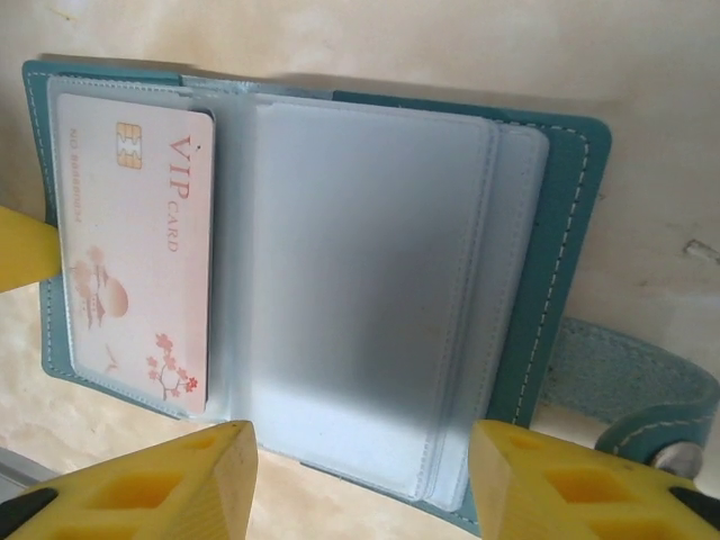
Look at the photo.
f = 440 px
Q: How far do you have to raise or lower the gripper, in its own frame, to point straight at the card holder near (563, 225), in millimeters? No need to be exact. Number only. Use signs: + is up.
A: 41
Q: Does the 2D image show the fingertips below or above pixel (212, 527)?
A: above
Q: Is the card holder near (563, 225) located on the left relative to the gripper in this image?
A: no
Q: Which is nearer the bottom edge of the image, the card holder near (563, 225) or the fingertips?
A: the fingertips
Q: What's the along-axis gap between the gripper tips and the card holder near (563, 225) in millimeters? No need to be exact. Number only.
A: 20
